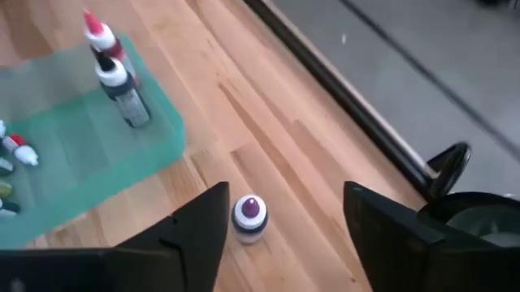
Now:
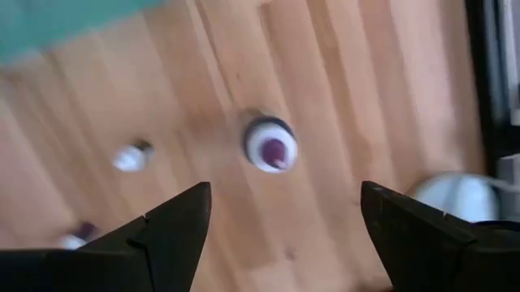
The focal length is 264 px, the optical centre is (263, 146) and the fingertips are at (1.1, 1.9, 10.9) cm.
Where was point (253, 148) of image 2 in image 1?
[237, 209]
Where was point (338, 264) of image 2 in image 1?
out of view
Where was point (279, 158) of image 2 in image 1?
[256, 209]
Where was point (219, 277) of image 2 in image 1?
out of view
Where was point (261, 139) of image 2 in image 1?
[241, 201]
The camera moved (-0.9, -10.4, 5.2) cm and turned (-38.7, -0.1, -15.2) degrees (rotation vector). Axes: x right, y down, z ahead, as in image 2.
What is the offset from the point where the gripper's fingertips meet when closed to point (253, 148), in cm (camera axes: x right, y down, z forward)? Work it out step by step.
Match in image 1: (237, 209)
Lens distortion: small
With the camera's turn undone = (237, 209) rotated by (38.7, 0.1, 15.2) degrees = (244, 13)
Shift in y = 13 - 148 = -135 px
Pixels from centre = 13 - 146 = -133 px
Depth = (focal length · move down - pixels from centre · move ahead) / shift = (264 · (-10.4) - (-133) · 5.2) / (-135) = (-2745.6 - (-691.6)) / (-135) = -2054 / (-135) = 15.2 cm
Right of the camera = (x - centre x) · depth / focal length = (253 - 263) · 15.2 / 264 = -0.6 cm
Down from the camera = (y - centre y) · depth / focal length = (148 - 146) · 15.2 / 264 = 0.1 cm
Offset = (right, down, depth) - fingertips = (-0.6, 0.1, 15.2) - (1.1, 1.9, 10.9) = (-1.7, -1.8, 4.3) cm
Would the fingertips close on that exact spot? no
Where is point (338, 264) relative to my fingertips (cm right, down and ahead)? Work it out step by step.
Match in image 1: out of view, so can't triangulate
Estimated depth ≈ 29.2 cm
Right of the camera = (x - centre x) · depth / focal length = (338 - 263) · 29.2 / 264 = 8.3 cm
Down from the camera = (y - centre y) · depth / focal length = (264 - 146) · 29.2 / 264 = 13.1 cm
Offset = (right, down, depth) - fingertips = (8.3, 13.1, 29.2) - (1.1, 1.9, 10.9) = (7.2, 11.2, 18.3) cm
Would the fingertips close on that exact spot? no
